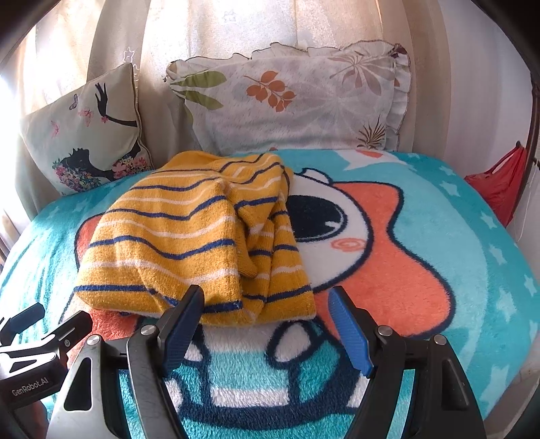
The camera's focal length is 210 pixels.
(1) What is the distance between the camera and the spot at (298, 57), in cm? Number only.
Solution: 27.2
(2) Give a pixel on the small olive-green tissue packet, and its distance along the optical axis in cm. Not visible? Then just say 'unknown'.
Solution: unknown
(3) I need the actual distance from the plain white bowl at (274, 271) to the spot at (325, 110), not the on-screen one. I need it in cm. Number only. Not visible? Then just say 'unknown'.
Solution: unknown
